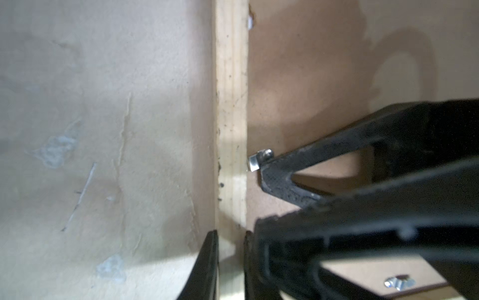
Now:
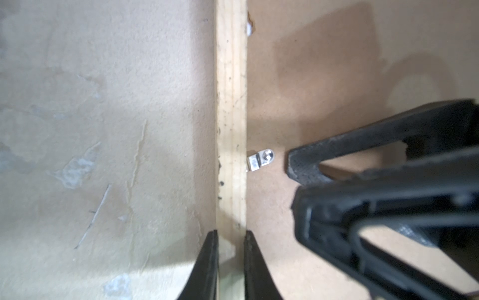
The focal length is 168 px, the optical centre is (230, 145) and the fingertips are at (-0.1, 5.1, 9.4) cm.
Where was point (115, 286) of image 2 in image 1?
[107, 267]
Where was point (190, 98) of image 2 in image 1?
[179, 69]
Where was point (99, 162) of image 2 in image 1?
[81, 139]
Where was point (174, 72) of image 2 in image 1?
[160, 39]
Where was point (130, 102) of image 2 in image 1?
[111, 72]
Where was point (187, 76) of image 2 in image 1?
[174, 44]
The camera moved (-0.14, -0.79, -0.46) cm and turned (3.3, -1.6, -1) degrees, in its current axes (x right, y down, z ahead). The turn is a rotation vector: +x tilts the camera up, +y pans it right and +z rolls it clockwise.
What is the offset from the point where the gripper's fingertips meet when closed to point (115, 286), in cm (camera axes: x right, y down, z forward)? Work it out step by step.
Same point in image 1: (107, 267)
Lens distortion: small
Corrected for the turn = (107, 267) rotated by (-3.3, 1.6, 1) degrees = (107, 277)
Shift in y = 277 - 286 = -9 px, too small to triangulate
Depth ≈ 10.1 cm
Right of the camera ≈ -6.9 cm
Down from the camera ≈ 8.0 cm
From the fingertips = (right, down, depth) - fingertips = (-6.9, 8.0, 10.1) - (-0.1, 5.1, 9.4) = (-6.8, 2.9, 0.7) cm
Between the fingers? no
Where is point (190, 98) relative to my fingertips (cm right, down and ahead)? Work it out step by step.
Same point in image 1: (179, 69)
Lens distortion: small
Corrected for the turn = (179, 69) rotated by (-3.3, 1.6, 1) degrees = (186, 80)
Shift in y = 80 - 98 = -18 px
Pixels from centre = 80 - 145 = -65 px
Depth = (focal length · move down - pixels from centre · move ahead) / shift = (168 · (-0.79) - (-65) · (-0.46)) / (-18) = (-132.72 - 29.9) / (-18) = -162.62 / (-18) = 9.0 cm
Right of the camera ≈ -2.1 cm
Down from the camera ≈ -2.3 cm
From the fingertips = (right, down, depth) - fingertips = (-2.1, -2.3, 9.0) - (-0.1, 5.1, 9.4) = (-2.0, -7.4, -0.4) cm
Between the fingers? no
